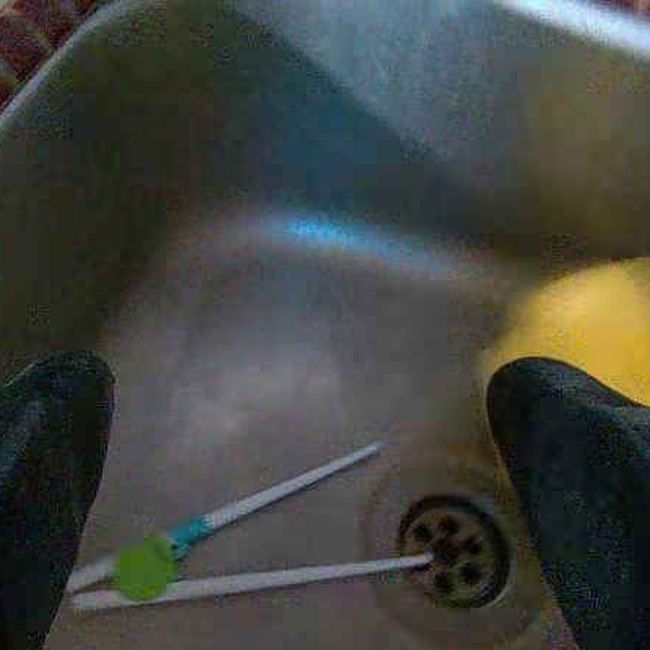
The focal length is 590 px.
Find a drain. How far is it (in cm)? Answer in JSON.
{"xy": [446, 526], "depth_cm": 26.3}
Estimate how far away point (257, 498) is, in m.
0.26
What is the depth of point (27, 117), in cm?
19.8
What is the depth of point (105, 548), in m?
0.25
